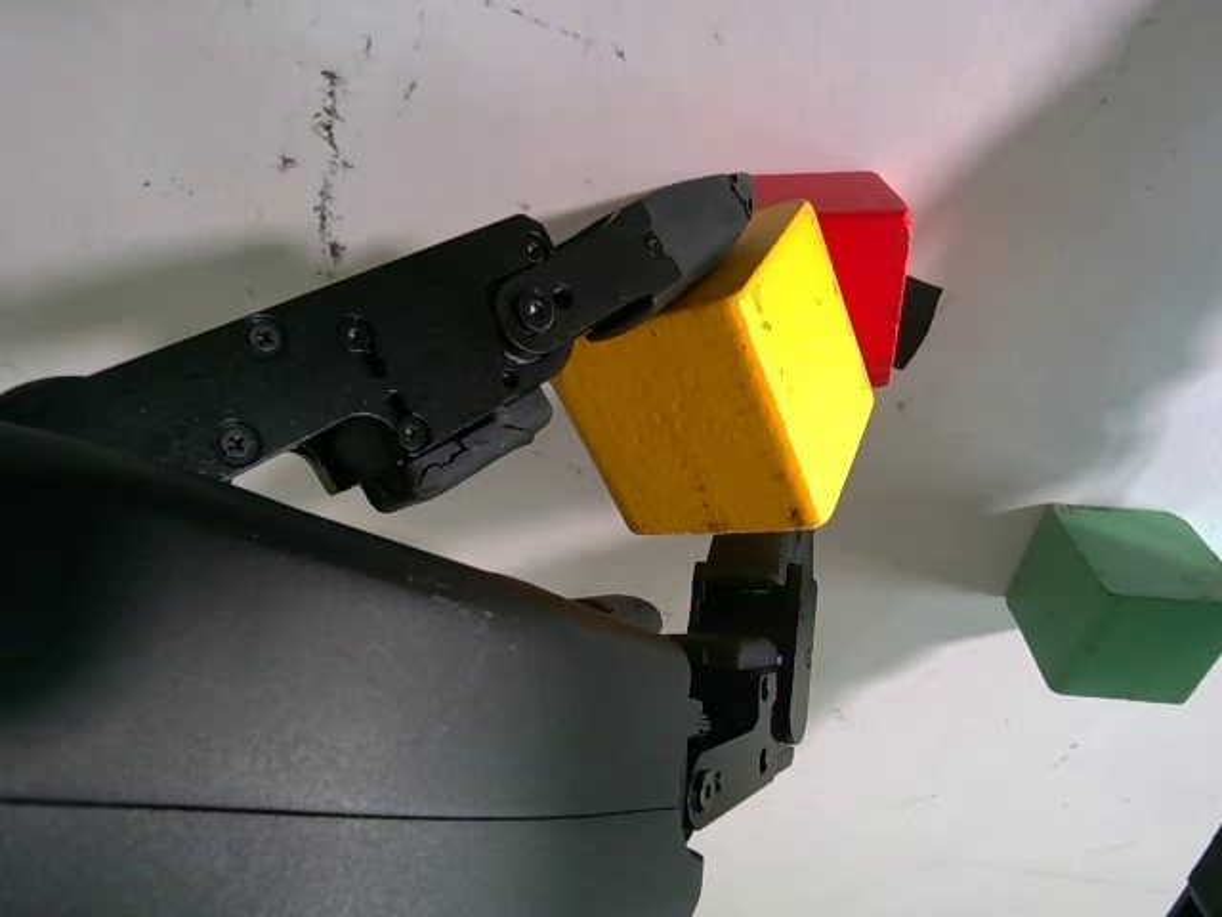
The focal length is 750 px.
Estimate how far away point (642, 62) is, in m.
0.206
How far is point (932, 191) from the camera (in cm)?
21.9
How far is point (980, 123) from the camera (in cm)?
20.8
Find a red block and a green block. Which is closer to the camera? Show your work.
Red block: at (863, 245), depth ≈ 18.3 cm
Green block: at (1117, 600), depth ≈ 23.3 cm
Compare the depths: 18.3 < 23.3
Closer: red block
